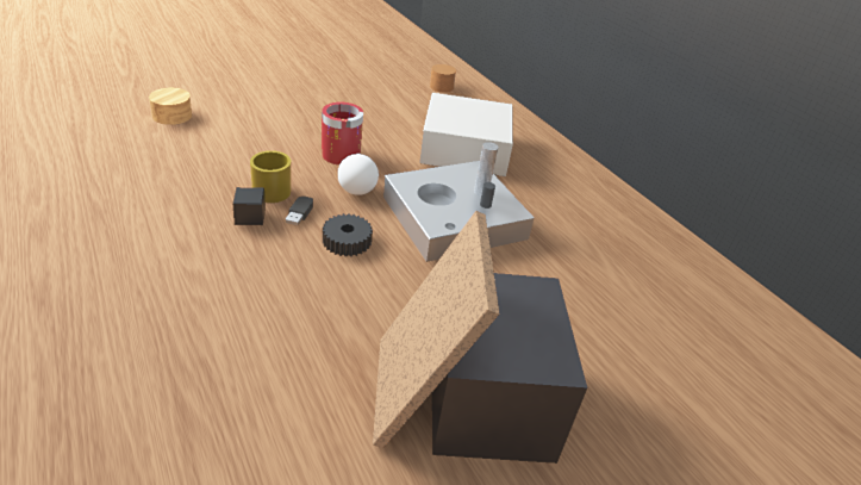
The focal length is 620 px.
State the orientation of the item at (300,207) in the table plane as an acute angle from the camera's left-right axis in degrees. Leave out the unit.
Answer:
77
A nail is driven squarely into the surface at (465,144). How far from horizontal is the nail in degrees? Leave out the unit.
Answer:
0
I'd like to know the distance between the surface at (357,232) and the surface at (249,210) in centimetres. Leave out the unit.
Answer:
10
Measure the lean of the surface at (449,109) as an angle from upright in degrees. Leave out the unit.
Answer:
90
